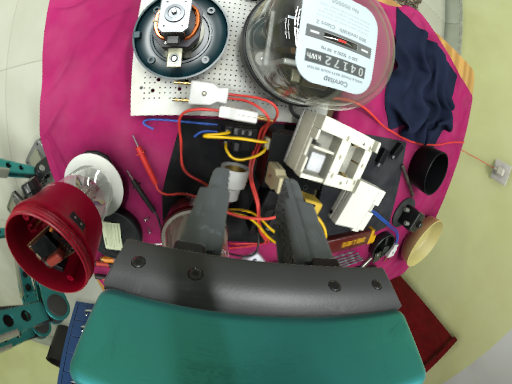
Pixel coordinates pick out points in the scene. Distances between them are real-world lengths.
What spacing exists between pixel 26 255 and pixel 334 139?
337 mm

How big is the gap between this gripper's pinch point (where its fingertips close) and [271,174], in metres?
0.10

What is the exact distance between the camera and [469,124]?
60.7 centimetres

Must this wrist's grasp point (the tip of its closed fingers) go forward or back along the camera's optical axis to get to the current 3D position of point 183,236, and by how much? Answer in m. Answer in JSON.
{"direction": "back", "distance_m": 0.071}

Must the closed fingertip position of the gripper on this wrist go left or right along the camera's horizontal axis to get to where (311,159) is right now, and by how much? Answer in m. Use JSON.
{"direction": "right", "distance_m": 0.059}

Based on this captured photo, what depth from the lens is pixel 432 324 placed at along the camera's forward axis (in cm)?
64.2

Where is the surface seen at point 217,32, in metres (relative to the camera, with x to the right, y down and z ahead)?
(-0.041, -0.171, 0.189)

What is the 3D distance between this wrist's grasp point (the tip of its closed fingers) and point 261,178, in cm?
12.2

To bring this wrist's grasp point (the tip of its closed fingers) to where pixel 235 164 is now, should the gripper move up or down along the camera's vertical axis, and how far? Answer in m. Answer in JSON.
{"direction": "up", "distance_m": 0.035}

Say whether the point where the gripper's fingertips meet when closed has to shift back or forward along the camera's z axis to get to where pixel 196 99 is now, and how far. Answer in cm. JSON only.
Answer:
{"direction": "forward", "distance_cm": 5.8}

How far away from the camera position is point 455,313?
592 mm

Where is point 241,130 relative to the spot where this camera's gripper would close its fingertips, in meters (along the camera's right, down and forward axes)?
(-0.015, -0.068, 0.087)

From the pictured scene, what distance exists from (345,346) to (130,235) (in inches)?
12.42

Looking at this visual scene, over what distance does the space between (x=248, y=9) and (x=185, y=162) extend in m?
0.20

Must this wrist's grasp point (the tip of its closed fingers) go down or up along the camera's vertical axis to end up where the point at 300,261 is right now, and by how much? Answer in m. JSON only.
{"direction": "down", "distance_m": 0.030}

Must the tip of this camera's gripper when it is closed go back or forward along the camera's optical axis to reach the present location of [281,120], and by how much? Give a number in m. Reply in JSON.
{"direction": "forward", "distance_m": 0.107}

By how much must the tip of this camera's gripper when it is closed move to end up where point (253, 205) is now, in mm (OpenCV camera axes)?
(-2, 21, 162)

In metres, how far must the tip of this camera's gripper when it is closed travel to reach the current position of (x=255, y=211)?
0.15

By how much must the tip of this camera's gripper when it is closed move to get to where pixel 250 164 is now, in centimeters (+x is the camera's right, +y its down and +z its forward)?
(-0.5, -3.4, 12.8)

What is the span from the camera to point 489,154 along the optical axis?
0.52 meters
